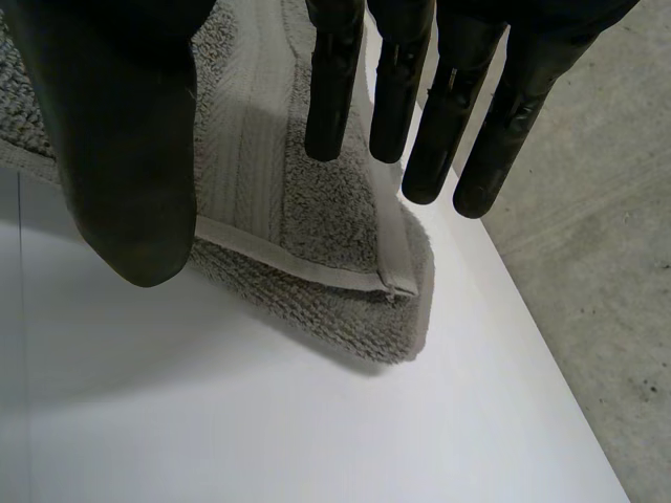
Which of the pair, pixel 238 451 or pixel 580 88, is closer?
pixel 238 451

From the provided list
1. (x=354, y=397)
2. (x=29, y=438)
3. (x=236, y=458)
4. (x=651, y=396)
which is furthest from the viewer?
(x=651, y=396)

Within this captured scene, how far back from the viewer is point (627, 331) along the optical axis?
0.469m

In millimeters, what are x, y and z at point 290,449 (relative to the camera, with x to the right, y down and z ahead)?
(-15, 74, 152)

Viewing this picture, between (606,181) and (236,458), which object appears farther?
(606,181)

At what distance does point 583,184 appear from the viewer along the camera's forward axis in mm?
513

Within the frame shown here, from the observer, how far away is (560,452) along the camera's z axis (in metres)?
0.364

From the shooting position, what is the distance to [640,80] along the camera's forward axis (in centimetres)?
48.7

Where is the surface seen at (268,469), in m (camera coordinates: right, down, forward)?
(-0.022, 0.076, 0.141)

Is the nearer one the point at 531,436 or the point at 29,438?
the point at 29,438

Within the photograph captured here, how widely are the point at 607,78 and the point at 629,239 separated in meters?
0.204

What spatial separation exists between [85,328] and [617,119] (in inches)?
23.31

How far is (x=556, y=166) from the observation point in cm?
53.5

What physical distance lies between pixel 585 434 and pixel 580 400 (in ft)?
0.159

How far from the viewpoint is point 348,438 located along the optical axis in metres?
0.175

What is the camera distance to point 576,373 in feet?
1.628

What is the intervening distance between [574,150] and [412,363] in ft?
1.406

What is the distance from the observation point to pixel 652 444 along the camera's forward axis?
0.446 m

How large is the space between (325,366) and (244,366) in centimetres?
4.5

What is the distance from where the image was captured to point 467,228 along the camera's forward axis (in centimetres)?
50.2

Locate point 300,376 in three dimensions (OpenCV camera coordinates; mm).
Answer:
(-13, 54, 173)

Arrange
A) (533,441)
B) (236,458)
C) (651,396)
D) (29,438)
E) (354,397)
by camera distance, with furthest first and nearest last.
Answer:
(651,396)
(533,441)
(354,397)
(236,458)
(29,438)
